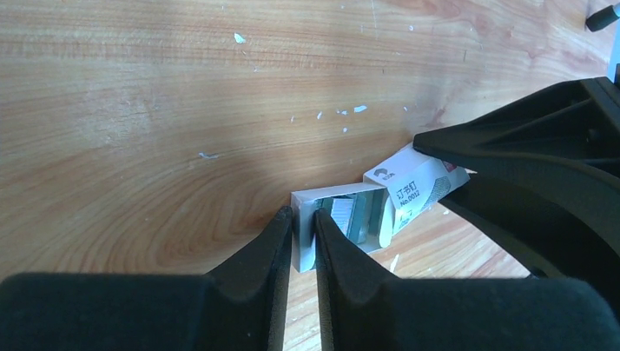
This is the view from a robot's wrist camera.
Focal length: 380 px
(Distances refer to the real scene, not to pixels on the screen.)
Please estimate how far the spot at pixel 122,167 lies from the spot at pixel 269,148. The direct distance between the spot at pixel 122,167 and the spot at pixel 269,148 works out to 5.2 cm.
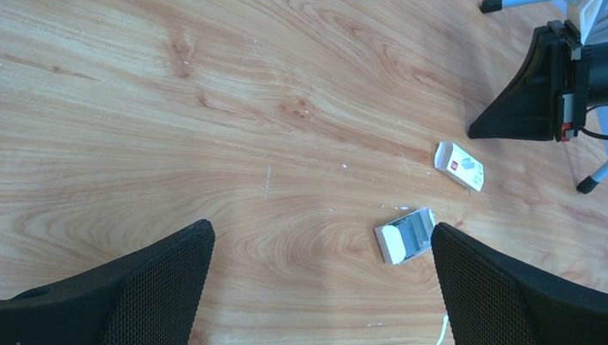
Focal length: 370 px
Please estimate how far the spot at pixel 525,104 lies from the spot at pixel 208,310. The direct distance between the spot at pixel 525,104 and the spot at pixel 208,310 works out to 34.5 cm.
